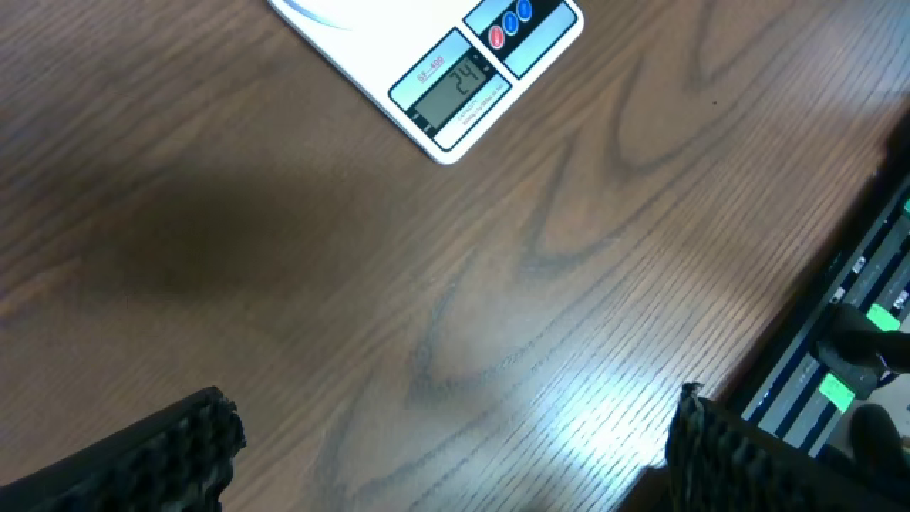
From the end effector fingertips to the white digital kitchen scale located at <444, 57> it is 268 mm.
Aiming the tool tip at the display located at <447, 97> without moving forward requires 7 mm to the left and 33 mm up.
Depth-wise, along the approach, the display located at <447, 97> lies in front of the fingers by 250 mm.
